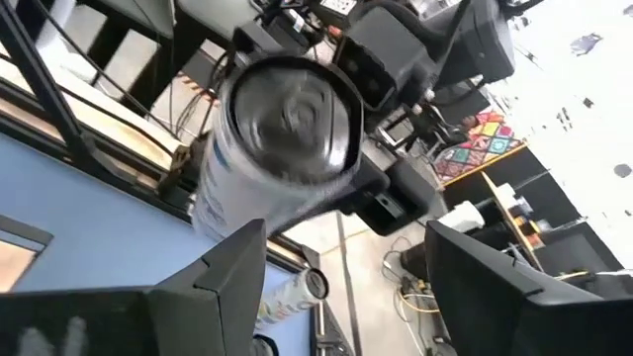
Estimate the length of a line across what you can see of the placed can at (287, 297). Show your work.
Real size ≈ 5.3 cm
Edges: (279, 285), (297, 313)
Size in pixels = √((297 - 279)² + (313 - 285)²) = 33 px
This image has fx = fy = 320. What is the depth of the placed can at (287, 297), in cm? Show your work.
Distance = focal length · real size / size in pixels = 320 · 5.3 / 33 = 51.4 cm
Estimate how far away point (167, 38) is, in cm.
74.7
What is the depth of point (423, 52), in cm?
22.3
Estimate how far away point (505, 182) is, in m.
4.83
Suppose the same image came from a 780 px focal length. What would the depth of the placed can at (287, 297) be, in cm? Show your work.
Distance = focal length · real size / size in pixels = 780 · 5.3 / 33 = 125.3 cm
